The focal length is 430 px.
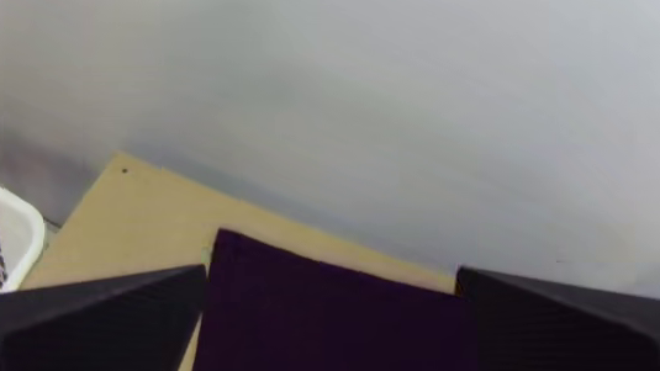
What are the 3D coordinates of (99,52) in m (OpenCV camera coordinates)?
(-0.312, -0.177, 0.494)

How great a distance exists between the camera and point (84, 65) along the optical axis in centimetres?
51.0

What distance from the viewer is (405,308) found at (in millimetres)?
508

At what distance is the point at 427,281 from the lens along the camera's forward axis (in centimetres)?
55.0

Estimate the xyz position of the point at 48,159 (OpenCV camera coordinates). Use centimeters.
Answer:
(-50.3, -4.2, 64.2)

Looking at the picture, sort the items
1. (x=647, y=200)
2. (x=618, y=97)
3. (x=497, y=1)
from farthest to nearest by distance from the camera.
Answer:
(x=647, y=200)
(x=618, y=97)
(x=497, y=1)

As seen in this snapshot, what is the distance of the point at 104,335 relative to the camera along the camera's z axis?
0.206 ft

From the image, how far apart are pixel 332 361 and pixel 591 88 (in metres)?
0.442

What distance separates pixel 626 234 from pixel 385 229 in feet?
1.364

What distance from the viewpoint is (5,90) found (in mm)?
547

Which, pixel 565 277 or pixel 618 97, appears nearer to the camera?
pixel 618 97

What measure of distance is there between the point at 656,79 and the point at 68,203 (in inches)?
38.76

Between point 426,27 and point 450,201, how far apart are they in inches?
10.23

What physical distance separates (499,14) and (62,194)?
0.778 metres

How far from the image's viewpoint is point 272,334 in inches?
16.80

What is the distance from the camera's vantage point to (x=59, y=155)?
0.633 m

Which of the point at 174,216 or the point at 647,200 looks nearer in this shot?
the point at 174,216

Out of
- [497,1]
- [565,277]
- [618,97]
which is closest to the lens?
[497,1]

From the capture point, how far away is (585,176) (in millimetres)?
530

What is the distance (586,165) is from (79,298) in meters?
0.609

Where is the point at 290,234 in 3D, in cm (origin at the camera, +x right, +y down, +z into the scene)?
(-4.9, 6.2, 52.9)

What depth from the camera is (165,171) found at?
1.729ft

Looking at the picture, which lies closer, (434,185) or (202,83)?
(202,83)
